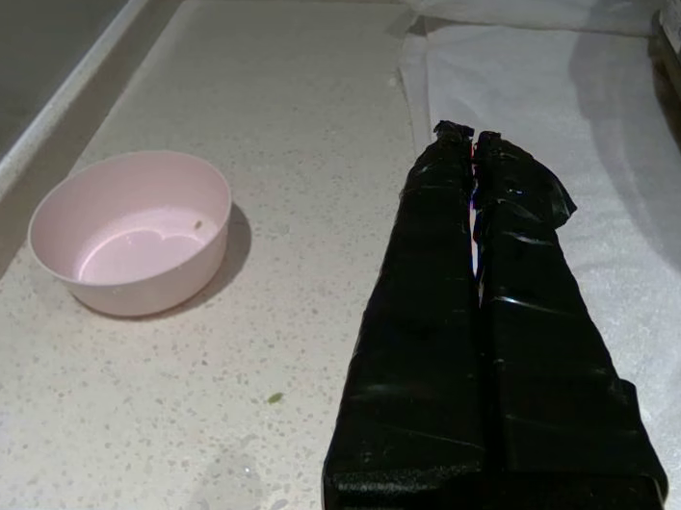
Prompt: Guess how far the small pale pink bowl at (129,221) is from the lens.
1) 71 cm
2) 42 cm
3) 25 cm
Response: 2)

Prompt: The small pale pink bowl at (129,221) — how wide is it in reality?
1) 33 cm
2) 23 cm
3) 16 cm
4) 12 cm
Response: 4)

